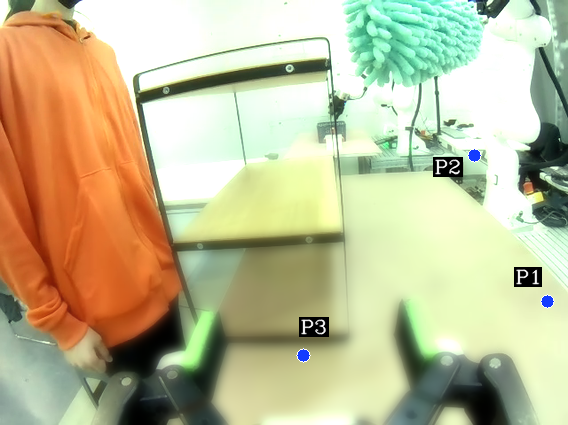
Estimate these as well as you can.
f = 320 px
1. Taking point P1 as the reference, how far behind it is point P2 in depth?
147.0 centimetres farther.
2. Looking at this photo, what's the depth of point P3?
Estimated at 38.6 centimetres.
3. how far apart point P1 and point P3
Just about 39.7 centimetres.
